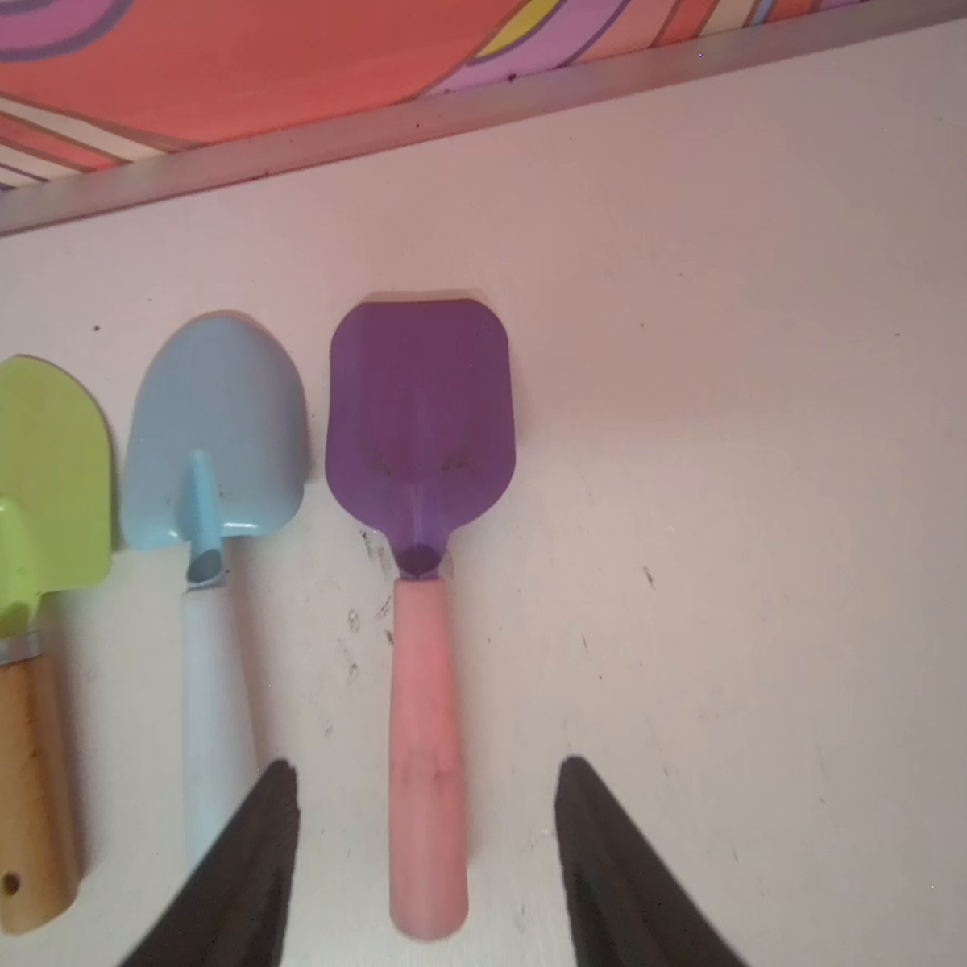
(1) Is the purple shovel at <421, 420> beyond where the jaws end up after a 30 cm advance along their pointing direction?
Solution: Nope.
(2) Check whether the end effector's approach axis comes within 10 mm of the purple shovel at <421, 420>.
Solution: Nope.
